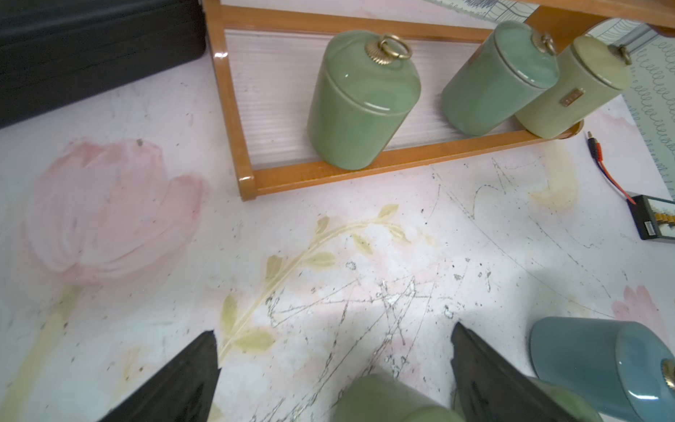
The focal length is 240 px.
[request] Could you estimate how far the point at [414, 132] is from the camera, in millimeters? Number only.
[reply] 294
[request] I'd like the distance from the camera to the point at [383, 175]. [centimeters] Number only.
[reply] 27.0
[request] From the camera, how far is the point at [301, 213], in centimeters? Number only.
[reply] 22.8
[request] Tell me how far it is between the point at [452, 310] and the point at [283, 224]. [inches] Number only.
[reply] 7.4
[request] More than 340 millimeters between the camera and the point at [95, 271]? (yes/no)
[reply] No.
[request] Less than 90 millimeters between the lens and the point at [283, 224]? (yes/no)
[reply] No.
